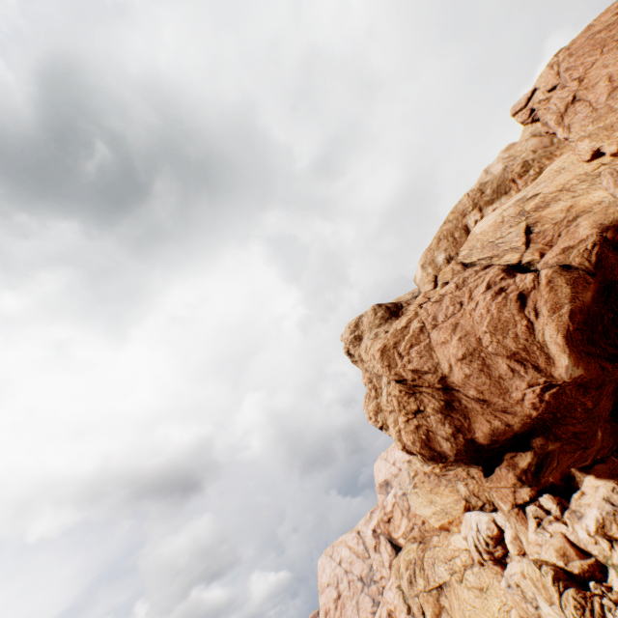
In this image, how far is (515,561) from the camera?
48375 millimetres

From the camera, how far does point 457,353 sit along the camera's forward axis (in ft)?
74.4

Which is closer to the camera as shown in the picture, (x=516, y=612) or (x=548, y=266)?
(x=548, y=266)

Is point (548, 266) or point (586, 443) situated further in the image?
point (586, 443)

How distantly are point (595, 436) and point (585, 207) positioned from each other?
16.6 meters

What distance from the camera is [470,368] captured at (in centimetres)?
2214

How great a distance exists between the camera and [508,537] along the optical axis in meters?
49.1

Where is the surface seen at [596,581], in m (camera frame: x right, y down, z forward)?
(35.56, 33.77, 38.25)

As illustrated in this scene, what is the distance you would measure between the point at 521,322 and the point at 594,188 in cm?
1182

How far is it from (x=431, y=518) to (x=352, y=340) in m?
57.4

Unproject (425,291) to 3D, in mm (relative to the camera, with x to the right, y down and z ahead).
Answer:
(12815, -1967, 34031)

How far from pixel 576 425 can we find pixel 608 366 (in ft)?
15.6

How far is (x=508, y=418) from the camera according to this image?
21.5 m

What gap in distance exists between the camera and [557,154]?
30812mm

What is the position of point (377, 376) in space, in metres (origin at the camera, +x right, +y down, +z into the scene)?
(7.10, 7.00, 32.22)

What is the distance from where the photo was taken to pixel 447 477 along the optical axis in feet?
211

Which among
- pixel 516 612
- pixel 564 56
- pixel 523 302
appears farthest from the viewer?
pixel 516 612

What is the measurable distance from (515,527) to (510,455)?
38.6m

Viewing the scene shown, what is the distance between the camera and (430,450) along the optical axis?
25.5m

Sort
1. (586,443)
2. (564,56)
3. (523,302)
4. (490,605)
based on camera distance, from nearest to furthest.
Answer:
(523,302)
(586,443)
(564,56)
(490,605)

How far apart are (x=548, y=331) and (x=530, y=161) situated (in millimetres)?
22157

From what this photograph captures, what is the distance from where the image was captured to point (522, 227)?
25.7 metres

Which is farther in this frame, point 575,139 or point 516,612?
point 516,612
